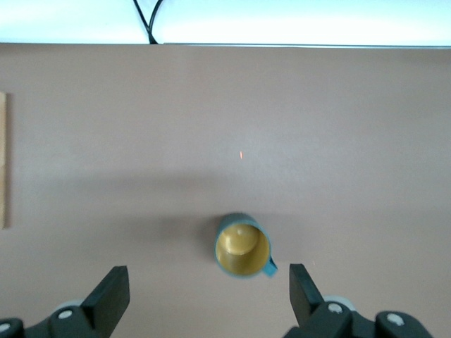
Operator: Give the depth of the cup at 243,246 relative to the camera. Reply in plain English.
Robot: The distance between the camera and the cup at 243,246 comes out to 47.6 cm.
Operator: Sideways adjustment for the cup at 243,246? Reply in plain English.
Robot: To line the gripper up with the cup at 243,246, it needs to move 4.2 cm to the right.
